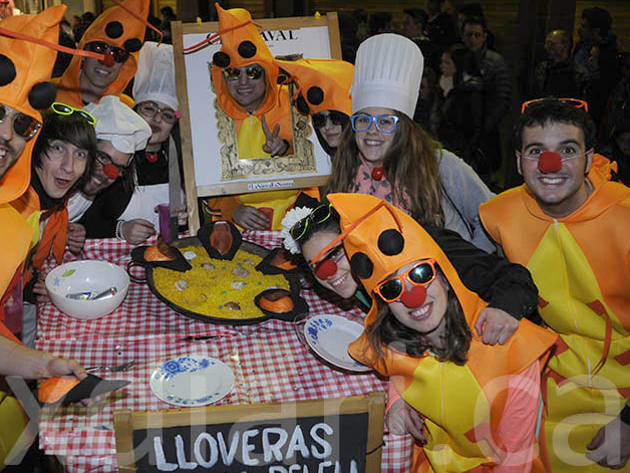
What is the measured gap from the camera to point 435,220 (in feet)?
9.24

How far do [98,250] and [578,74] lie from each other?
5.96 meters

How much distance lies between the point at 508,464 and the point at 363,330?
69cm

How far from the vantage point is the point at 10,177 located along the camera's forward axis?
2102mm

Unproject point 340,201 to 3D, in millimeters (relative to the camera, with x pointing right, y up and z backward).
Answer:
(81, 113, -2005)

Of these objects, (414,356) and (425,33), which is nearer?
(414,356)

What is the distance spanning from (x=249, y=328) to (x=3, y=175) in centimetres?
105

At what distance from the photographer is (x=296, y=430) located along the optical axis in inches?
72.1

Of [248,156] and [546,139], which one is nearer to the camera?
[546,139]

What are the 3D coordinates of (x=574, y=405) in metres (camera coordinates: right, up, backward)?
(1.00, -0.65, -2.45)

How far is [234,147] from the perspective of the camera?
3.50 m

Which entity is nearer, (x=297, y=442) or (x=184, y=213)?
(x=297, y=442)

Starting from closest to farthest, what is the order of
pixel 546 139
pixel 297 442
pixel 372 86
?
pixel 297 442, pixel 546 139, pixel 372 86

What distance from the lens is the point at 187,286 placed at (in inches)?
105

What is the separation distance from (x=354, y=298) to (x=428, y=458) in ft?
2.37

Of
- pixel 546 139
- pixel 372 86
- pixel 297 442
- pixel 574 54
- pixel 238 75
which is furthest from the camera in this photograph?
pixel 574 54

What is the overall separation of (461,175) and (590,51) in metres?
5.41

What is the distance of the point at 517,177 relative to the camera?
8.12 meters

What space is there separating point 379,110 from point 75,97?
2164 millimetres

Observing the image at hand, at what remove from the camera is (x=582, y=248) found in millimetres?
2333

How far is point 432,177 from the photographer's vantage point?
286cm

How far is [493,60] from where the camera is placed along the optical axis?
6.87 metres

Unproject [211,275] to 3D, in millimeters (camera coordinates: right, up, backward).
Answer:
(-470, -177, -2772)
